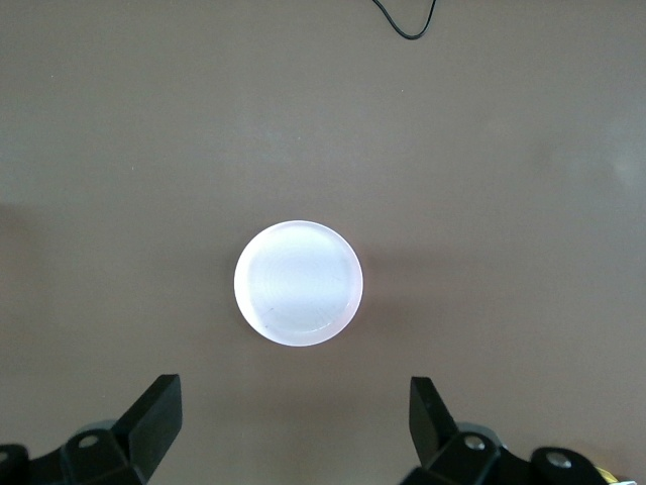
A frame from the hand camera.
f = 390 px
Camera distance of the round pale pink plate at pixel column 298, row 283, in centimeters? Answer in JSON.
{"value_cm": 57.3}
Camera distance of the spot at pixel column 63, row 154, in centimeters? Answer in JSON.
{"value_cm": 54.7}
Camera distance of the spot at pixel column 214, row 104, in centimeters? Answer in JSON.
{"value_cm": 54.4}
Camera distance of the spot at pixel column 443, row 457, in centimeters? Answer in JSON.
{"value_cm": 10.1}
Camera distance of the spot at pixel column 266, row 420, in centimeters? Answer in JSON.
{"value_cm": 60.1}
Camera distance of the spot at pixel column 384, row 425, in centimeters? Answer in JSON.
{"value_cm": 60.6}
